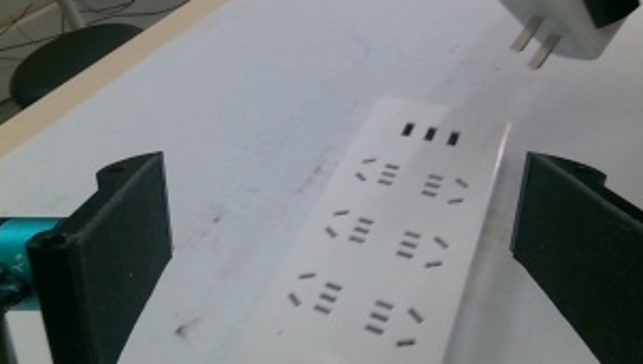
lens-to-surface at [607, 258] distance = 78 mm
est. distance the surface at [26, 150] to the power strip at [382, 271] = 319 mm
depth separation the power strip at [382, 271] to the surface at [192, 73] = 197 mm
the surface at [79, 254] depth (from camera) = 66 mm
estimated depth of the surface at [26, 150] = 371 mm
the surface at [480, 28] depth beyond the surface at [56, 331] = 350 mm
